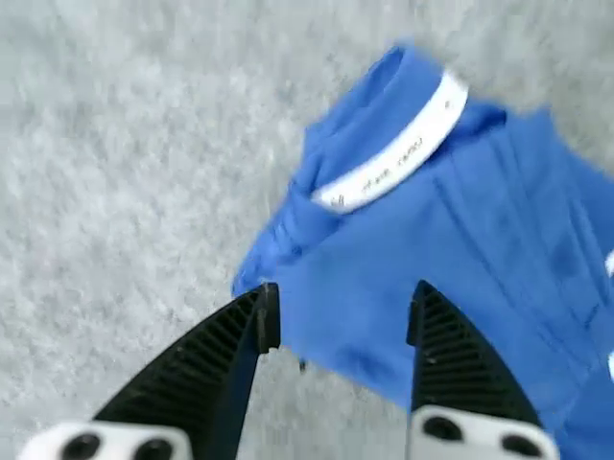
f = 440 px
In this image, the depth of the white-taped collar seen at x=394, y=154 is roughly 6.5 inches.
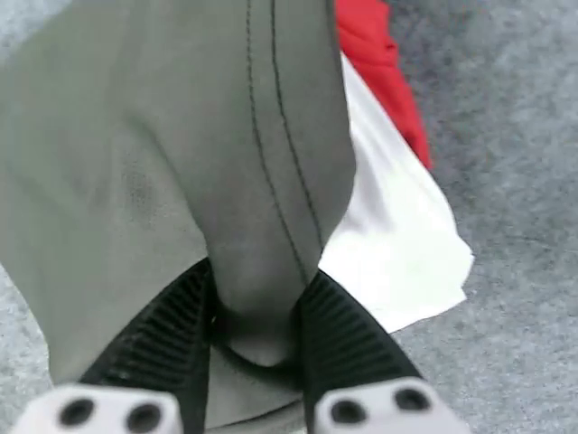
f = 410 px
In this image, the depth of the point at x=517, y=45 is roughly 6.6 inches.
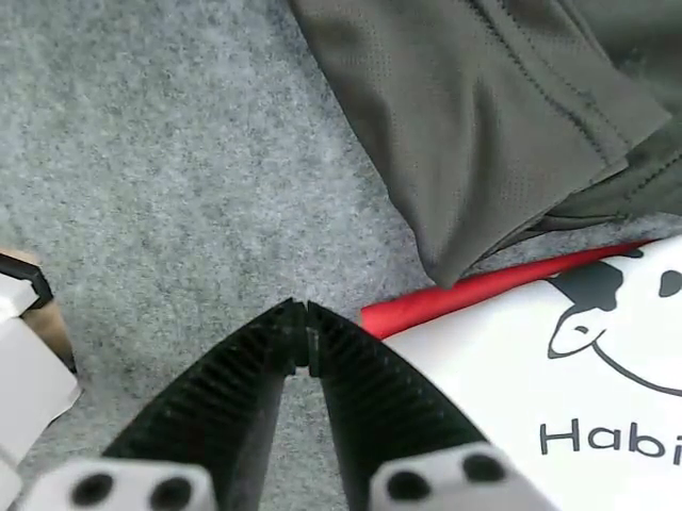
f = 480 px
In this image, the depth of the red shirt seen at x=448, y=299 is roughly 7.8 inches.
